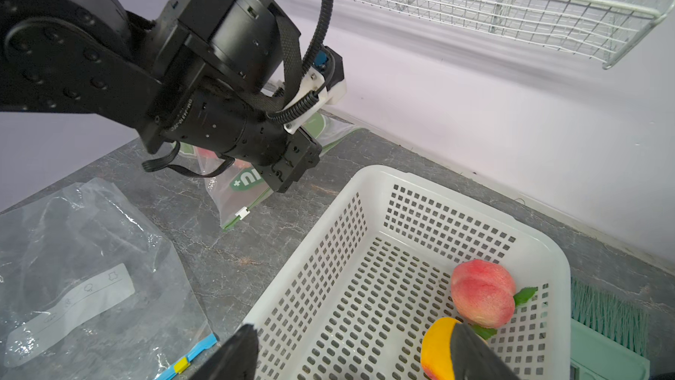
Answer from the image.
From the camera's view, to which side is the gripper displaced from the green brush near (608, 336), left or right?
left
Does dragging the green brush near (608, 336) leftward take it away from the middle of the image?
no
